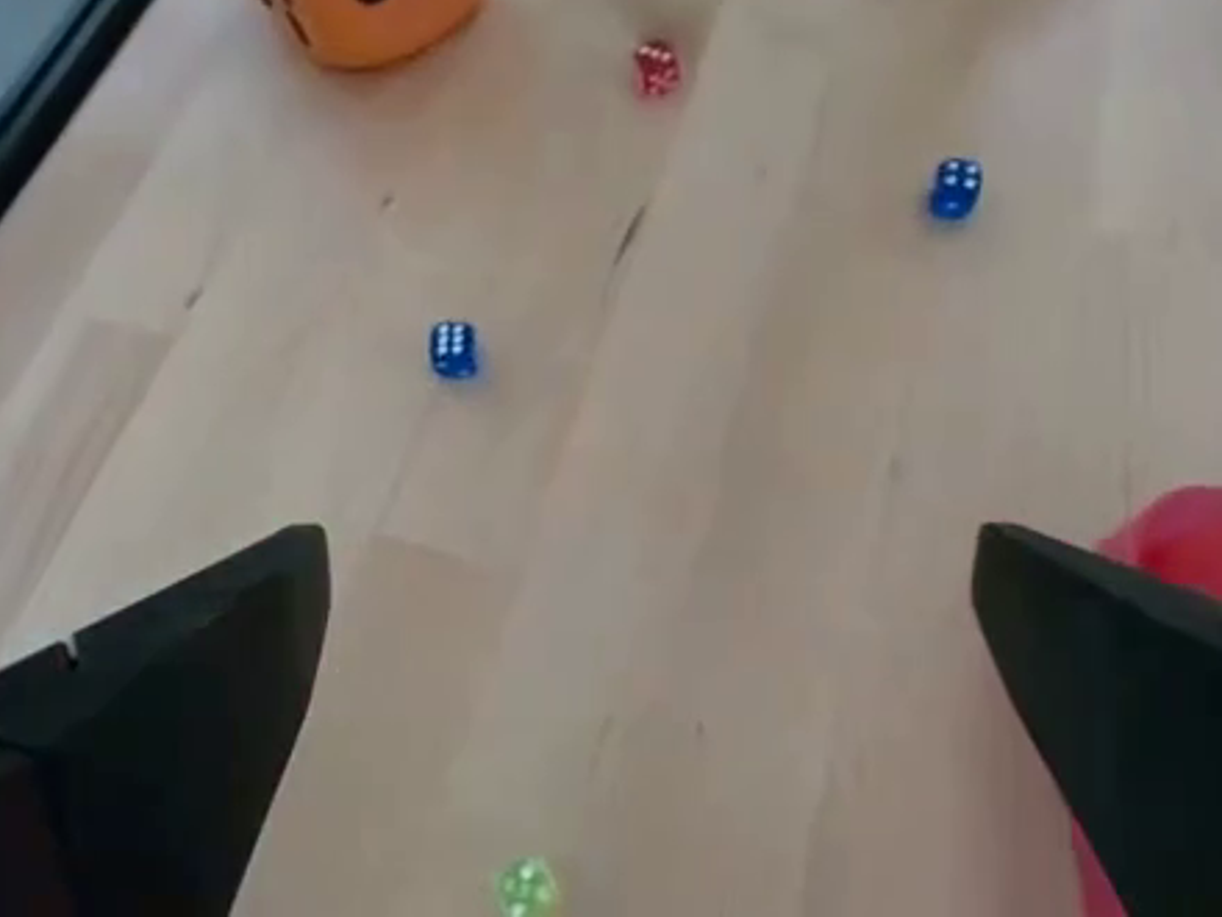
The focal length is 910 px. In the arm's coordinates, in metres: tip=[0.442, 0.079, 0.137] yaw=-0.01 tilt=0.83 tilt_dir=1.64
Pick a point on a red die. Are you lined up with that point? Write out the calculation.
Red die: at (654, 56)
Going straight down, the gripper lands at: (667, 730)
Offset right in the image ≈ 0.006 m
Offset up in the image ≈ 0.232 m
Image right, in the arm's axes = (cos(yaw), sin(yaw)) = (cos(-0.01), sin(-0.01)) = (1.000, -0.010)
Image up, in the arm's axes = (-sin(yaw), cos(yaw)) = (0.010, 1.000)
Move = offset right × image right + offset up × image up = 0.006 × (1.000, -0.010) + 0.232 × (0.010, 1.000) = (0.008, 0.232) m
Target = tip + move = (0.442, 0.079) + (0.008, 0.232) = (0.450, 0.311) m
Distance to move = √(0.008² + 0.232²) = 0.232 m
Lined up (within 0.02 m)? 0.232 ≥ 0.02, so no
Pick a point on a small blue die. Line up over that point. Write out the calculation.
Small blue die: at (451, 337)
Going straight down, the gripper lands at: (667, 730)
Offset right in the image ≈ -0.062 m
Offset up in the image ≈ 0.115 m
Image right, in the arm's axes = (cos(yaw), sin(yaw)) = (cos(-0.01), sin(-0.01)) = (1.000, -0.010)
Image up, in the arm's axes = (-sin(yaw), cos(yaw)) = (0.010, 1.000)
Move = offset right × image right + offset up × image up = -0.062 × (1.000, -0.010) + 0.115 × (0.010, 1.000) = (-0.061, 0.116) m
Target = tip + move = (0.442, 0.079) + (-0.061, 0.116) = (0.381, 0.195) m
Distance to move = √((-0.061)² + 0.116²) = 0.131 m
Already lined up (within 0.02 m)? 0.131 ≥ 0.02, so no
